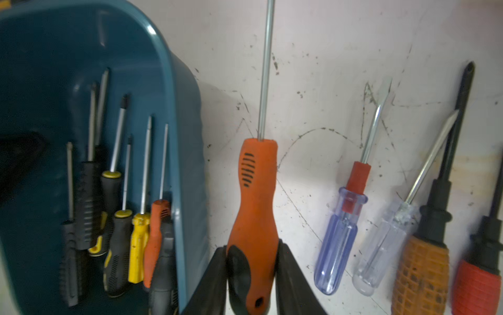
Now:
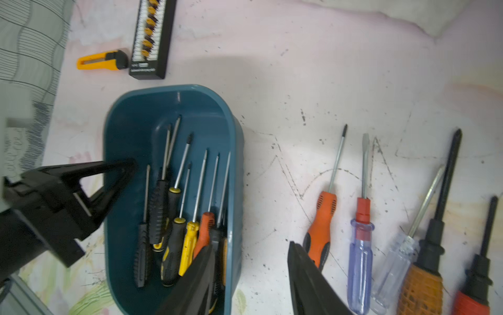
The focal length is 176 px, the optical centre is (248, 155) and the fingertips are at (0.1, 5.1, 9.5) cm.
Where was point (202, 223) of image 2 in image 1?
[153, 215]
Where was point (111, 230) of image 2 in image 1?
[10, 238]
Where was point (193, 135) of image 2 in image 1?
[130, 97]
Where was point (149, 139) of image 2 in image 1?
[65, 105]
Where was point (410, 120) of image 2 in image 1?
[410, 56]
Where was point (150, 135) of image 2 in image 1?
[65, 98]
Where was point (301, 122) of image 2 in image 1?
[272, 71]
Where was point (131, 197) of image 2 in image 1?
[46, 188]
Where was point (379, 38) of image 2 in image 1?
out of view
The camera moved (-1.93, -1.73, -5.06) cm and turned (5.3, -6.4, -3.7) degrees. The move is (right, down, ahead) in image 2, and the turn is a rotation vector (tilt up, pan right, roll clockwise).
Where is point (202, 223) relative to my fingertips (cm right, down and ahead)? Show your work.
Same point in image 1: (153, 215)
Lens distortion: small
With the camera's turn undone = (153, 215) rotated by (-5.3, 6.4, 3.7) degrees = (170, 224)
Disparity in x = 170 - 202 = -32 px
Pixels from centre = 170 - 248 = -78 px
Depth = (focal length × move right - pixels from centre × move ahead) / disparity = (176 × (-1.93) - (-78) × (-5.06)) / (-32) = (-339.68 - 394.68) / (-32) = -734.36 / (-32) = 22.9 cm
Right of the camera ≈ -6.0 cm
Down from the camera ≈ 8.3 cm
From the fingertips = (right, down, depth) - fingertips = (-6.0, 8.3, 22.9) - (0.1, 5.1, 9.5) = (-6.1, 3.2, 13.4) cm
Between the fingers? no
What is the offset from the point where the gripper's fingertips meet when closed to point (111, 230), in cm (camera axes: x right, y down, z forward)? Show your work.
Same point in image 1: (10, 238)
Lens distortion: small
With the camera's turn undone = (10, 238) rotated by (-5.3, 6.4, 3.7) degrees = (46, 232)
Disparity in x = 46 - 111 = -65 px
Pixels from centre = 46 - 248 = -202 px
Depth = (focal length × move right - pixels from centre × move ahead) / disparity = (176 × (-1.93) - (-202) × (-5.06)) / (-65) = (-339.68 - 1022.12) / (-65) = -1361.8 / (-65) = 21.0 cm
Right of the camera ≈ -16.5 cm
Down from the camera ≈ 8.4 cm
From the fingertips = (right, down, depth) - fingertips = (-16.5, 8.4, 21.0) - (0.1, 5.1, 9.5) = (-16.6, 3.3, 11.5) cm
Between the fingers? no
